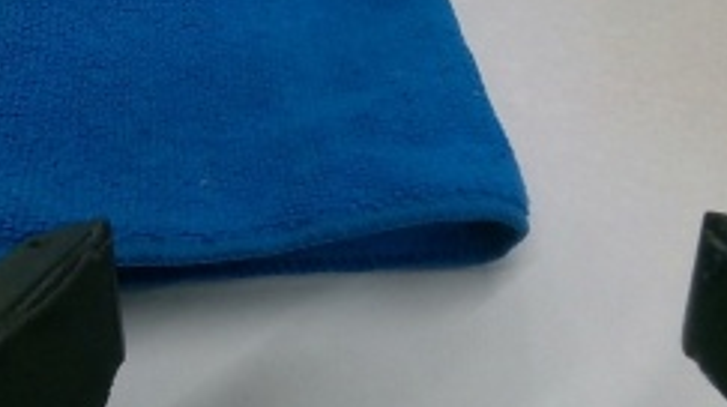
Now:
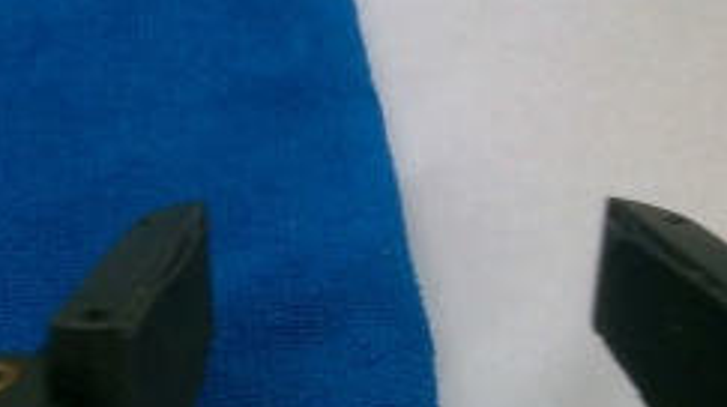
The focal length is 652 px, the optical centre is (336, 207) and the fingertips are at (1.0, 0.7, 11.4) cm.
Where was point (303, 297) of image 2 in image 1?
[416, 115]
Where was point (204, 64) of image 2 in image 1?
out of view
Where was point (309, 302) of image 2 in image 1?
[422, 119]
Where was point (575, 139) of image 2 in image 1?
[605, 58]
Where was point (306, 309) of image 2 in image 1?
[420, 124]
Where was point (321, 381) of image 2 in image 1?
[439, 166]
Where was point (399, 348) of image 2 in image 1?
[494, 157]
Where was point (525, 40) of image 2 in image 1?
out of view
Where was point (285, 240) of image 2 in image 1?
[395, 82]
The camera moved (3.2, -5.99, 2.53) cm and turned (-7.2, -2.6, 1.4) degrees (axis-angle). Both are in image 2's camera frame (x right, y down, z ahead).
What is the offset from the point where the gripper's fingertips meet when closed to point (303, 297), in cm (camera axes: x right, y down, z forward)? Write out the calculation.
Same point in image 1: (416, 115)
Lens distortion: small
Without the rotation = (416, 115) rotated by (7.2, 2.6, -1.4) degrees = (445, 26)
Shift in y = 26 - 297 = -271 px
Pixels from centre = 26 - 207 = -181 px
Depth = (focal length · move down - pixels from centre · move ahead) / shift = (652 · (-5.99) - (-181) · 2.53) / (-271) = (-3905.48 - (-457.93)) / (-271) = -3447.55 / (-271) = 12.7 cm
Right of the camera = (x - centre x) · depth / focal length = (303 - 336) · 12.7 / 652 = -0.6 cm
Down from the camera = (y - centre y) · depth / focal length = (297 - 207) · 12.7 / 652 = 1.8 cm
From the fingertips = (right, down, depth) - fingertips = (-0.6, 1.8, 12.7) - (1.0, 0.7, 11.4) = (-1.6, 1.1, 1.3) cm
Between the fingers? maybe
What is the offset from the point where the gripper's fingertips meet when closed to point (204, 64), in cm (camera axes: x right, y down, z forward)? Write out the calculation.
Same point in image 1: out of view, so can't triangulate
Estimated depth ≈ 16.6 cm
Right of the camera = (x - centre x) · depth / focal length = (204 - 336) · 16.6 / 652 = -3.4 cm
Down from the camera = (y - centre y) · depth / focal length = (64 - 207) · 16.6 / 652 = -3.6 cm
From the fingertips = (right, down, depth) - fingertips = (-3.4, -3.6, 16.6) - (1.0, 0.7, 11.4) = (-4.4, -4.3, 5.2) cm
Between the fingers? no
